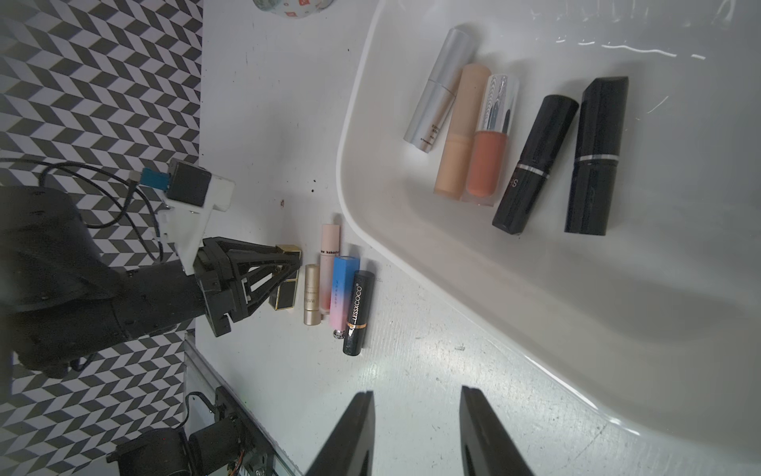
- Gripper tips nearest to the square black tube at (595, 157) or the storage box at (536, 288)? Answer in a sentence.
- My pick is the storage box.
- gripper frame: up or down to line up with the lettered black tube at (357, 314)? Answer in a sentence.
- It's down.
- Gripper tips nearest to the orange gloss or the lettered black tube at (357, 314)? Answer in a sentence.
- My pick is the orange gloss.
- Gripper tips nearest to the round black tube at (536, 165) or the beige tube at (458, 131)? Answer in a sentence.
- My pick is the round black tube.
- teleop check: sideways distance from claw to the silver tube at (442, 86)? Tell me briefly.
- From here, 2.5 cm right.
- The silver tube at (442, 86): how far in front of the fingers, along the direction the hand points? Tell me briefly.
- Something like 15.5 cm.
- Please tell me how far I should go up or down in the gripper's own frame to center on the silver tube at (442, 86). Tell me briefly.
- Approximately 10.0 cm up.
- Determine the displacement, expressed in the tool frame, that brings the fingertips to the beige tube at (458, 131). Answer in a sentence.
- You'd move 3.5 cm right, 7.3 cm up and 13.7 cm forward.
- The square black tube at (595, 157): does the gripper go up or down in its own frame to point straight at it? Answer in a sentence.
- It's up in the gripper's frame.
